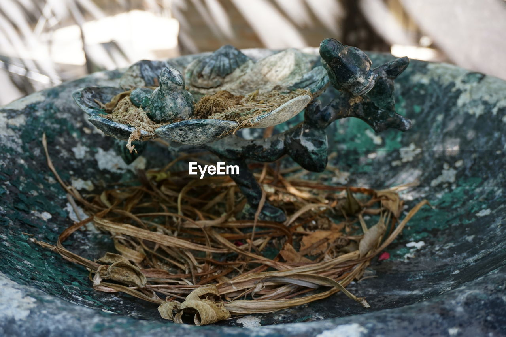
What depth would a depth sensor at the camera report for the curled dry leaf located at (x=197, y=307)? 48.9 centimetres
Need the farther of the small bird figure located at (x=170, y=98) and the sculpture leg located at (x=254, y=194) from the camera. The sculpture leg
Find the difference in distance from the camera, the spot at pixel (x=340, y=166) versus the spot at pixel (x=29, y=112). 9.7 centimetres
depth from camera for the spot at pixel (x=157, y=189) 68.5 centimetres
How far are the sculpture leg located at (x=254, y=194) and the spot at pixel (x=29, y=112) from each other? 21.9 centimetres
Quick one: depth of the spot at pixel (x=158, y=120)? 53.8 centimetres
